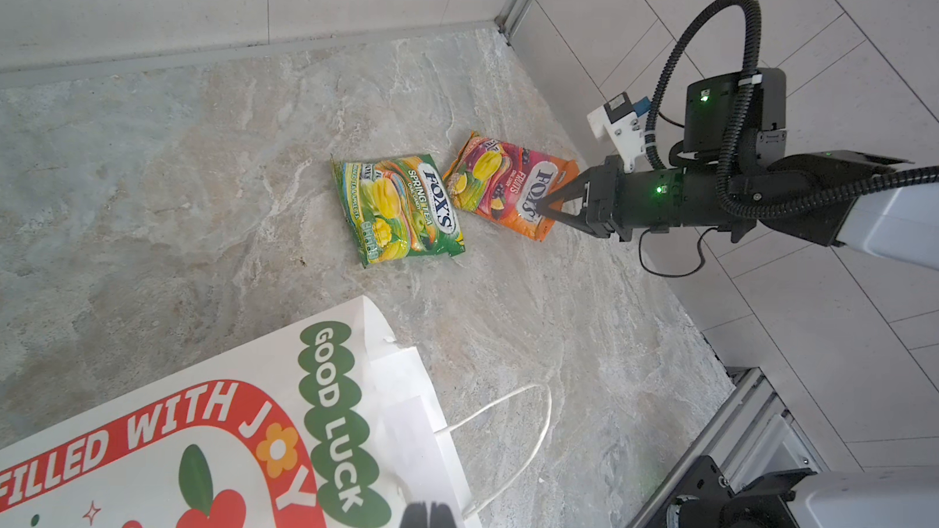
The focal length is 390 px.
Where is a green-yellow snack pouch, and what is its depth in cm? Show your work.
Position in the image: (402, 216)
Edges: (392, 159), (404, 256)
Size in the image = sqrt((404 - 392)**2 + (256 - 159)**2) = 98 px
Actual size ~ 12.0 cm
Depth = focal length * actual size / size in the image = 390 * 12.0 / 98 = 47.8 cm
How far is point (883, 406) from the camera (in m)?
0.544
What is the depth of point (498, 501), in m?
0.419
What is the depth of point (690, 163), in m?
0.386
